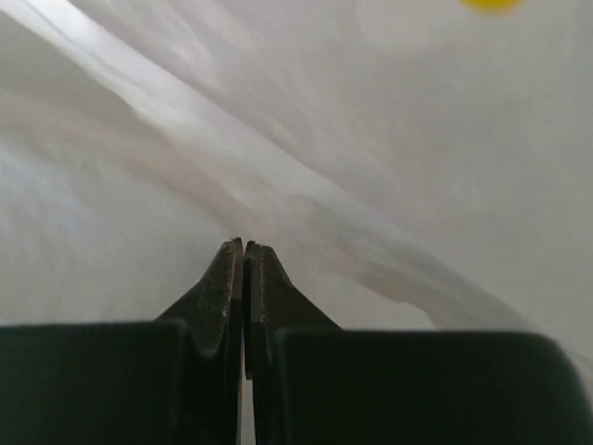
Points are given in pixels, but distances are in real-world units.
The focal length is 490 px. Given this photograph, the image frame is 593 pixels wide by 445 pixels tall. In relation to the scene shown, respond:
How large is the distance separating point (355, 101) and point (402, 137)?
3.3cm

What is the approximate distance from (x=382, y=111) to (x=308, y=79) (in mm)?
44

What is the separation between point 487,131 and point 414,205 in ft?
0.186

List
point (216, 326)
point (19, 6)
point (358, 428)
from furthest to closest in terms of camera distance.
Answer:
point (19, 6)
point (216, 326)
point (358, 428)

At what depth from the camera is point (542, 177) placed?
28.5 centimetres

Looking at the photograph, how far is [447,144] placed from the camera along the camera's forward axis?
27.4 cm

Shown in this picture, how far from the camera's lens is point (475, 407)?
3.3 centimetres

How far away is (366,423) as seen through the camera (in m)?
0.032

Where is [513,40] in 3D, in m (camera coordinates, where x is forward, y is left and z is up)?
(0.258, -0.114, 0.096)

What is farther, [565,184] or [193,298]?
[565,184]

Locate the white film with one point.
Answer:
(109,148)

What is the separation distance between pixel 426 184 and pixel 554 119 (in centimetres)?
7.7

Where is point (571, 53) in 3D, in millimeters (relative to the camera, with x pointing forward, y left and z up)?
(263, -146, 90)

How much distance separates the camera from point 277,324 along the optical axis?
8.6cm

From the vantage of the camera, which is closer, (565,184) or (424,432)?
(424,432)

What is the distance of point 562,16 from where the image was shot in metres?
0.256

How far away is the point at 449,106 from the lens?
267 mm

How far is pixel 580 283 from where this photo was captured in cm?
29.8
